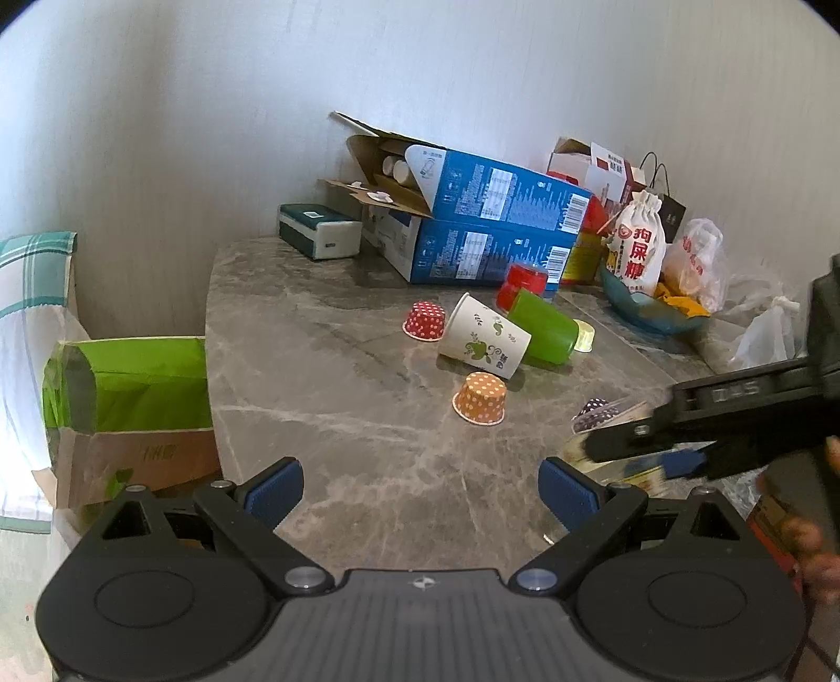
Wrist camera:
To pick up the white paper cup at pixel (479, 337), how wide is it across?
Roughly 2.3 inches
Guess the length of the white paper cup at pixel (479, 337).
Roughly 3.2 inches
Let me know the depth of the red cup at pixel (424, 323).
Roughly 17.1 inches
